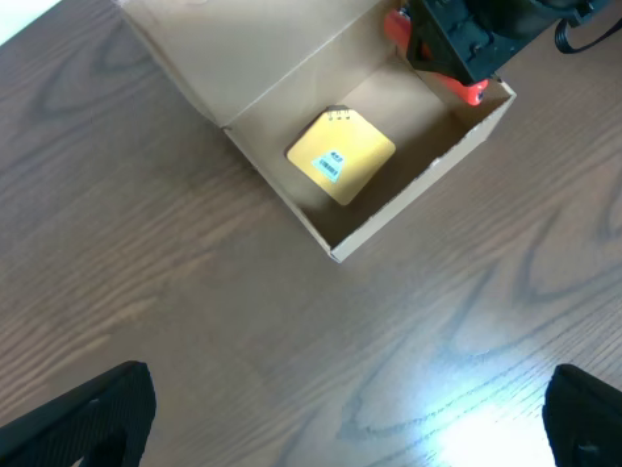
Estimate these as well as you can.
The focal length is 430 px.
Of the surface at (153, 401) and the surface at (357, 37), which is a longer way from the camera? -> My answer is the surface at (357, 37).
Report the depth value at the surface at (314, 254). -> I'd say 0.425 metres.
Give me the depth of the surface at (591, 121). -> The camera is 0.402 metres from the surface at (591, 121).
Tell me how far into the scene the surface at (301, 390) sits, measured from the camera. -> I'd say 0.408 metres.
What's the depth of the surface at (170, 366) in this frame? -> It's about 0.430 metres away.
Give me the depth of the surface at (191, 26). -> 0.379 metres, roughly.
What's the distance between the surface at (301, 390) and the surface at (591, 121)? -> My estimate is 0.388 metres.
